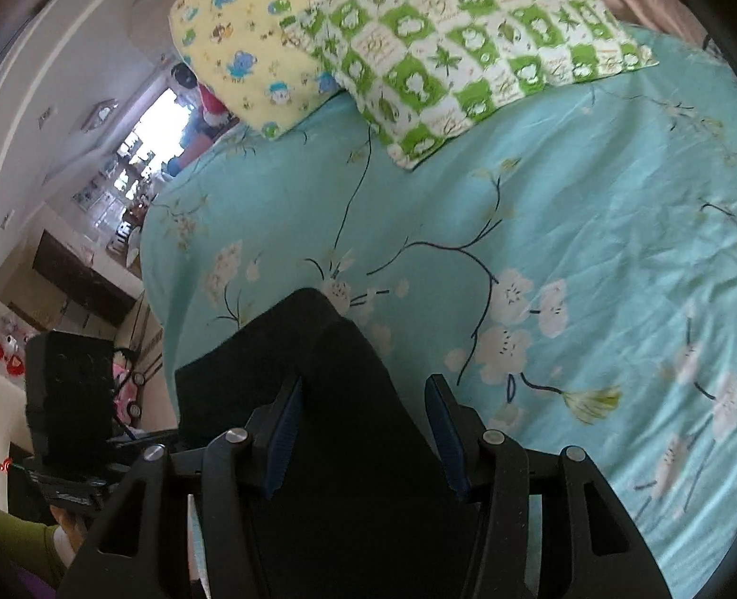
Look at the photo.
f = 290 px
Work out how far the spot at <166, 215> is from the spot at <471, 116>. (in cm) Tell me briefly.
I'd say 39.7 cm.

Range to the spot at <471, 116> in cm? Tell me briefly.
Roughly 20.2 cm.

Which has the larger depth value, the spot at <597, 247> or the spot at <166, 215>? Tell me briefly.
The spot at <166, 215>, by depth.

